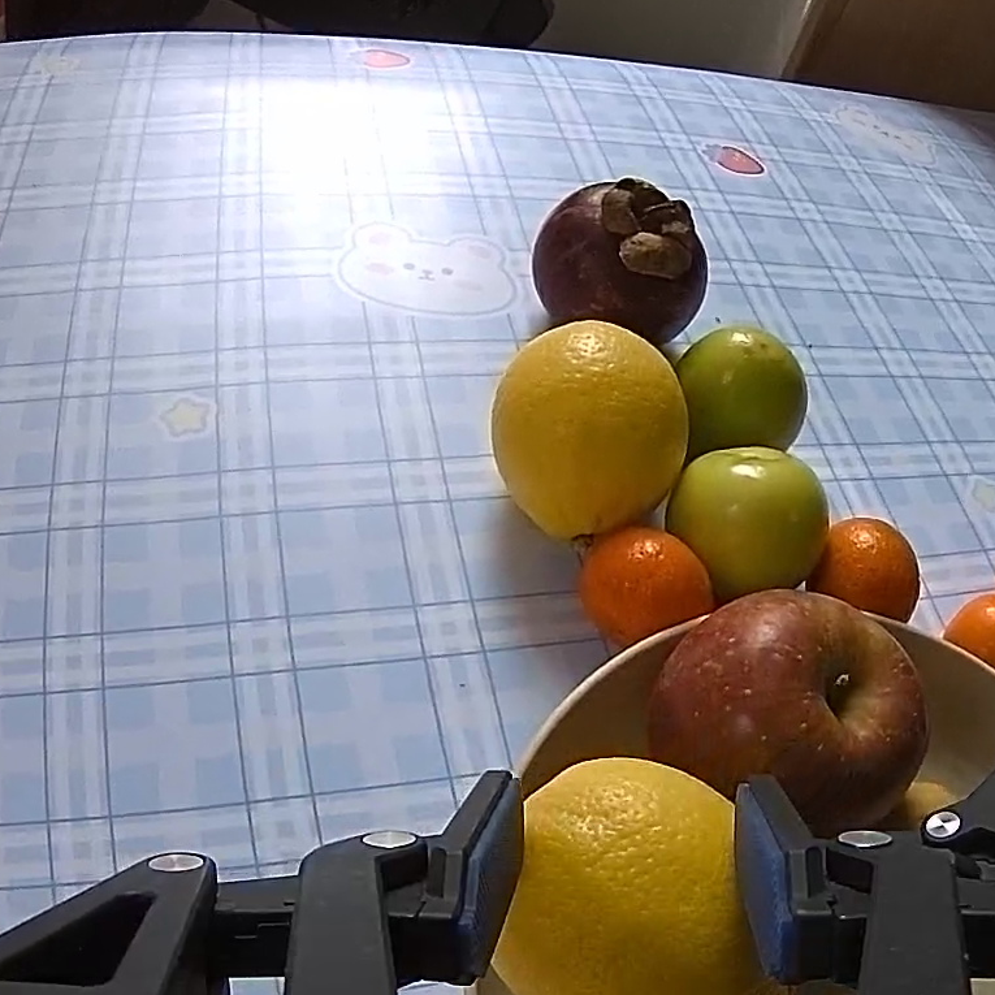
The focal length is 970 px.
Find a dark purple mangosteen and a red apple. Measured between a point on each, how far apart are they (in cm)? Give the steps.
Dark purple mangosteen: at (622, 260), depth: about 29.6 cm
Red apple: at (787, 709), depth: about 20.5 cm
Offset in the image plane: about 13.2 cm
Depth offset = 29.6 - 20.5 = 9.1 cm
Straight-line distance = sqrt(offset in the image plane^2 + depth offset^2) = sqrt(13.2^2 + 9.1^2) = 16.0 cm
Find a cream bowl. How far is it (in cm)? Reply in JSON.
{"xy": [576, 716], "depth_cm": 22.9}
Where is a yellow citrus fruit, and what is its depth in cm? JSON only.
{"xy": [635, 911], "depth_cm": 14.1}
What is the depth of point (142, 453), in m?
0.262
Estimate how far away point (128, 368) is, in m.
0.276
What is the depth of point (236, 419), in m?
0.278
